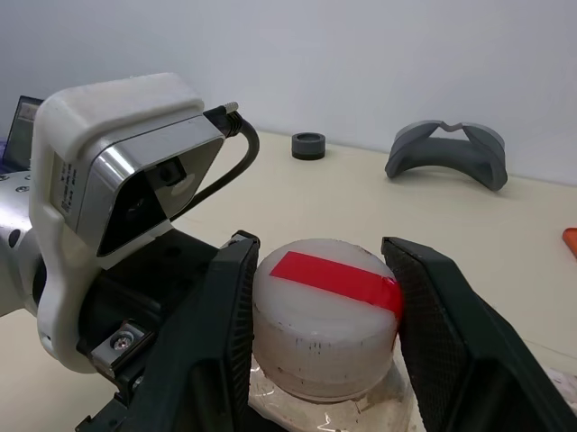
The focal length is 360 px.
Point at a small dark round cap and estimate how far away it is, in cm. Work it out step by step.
Pixel: (307, 144)
Endpoints: (292, 146), (325, 146)
Size in the image = 325 - 292 = 33 px
Real size ≈ 5.8 cm
Depth = focal length × real size / size in the image = 360 × 5.8 / 33 = 63.3 cm
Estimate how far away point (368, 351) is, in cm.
7.7
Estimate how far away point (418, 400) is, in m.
0.077
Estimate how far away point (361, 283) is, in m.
0.085
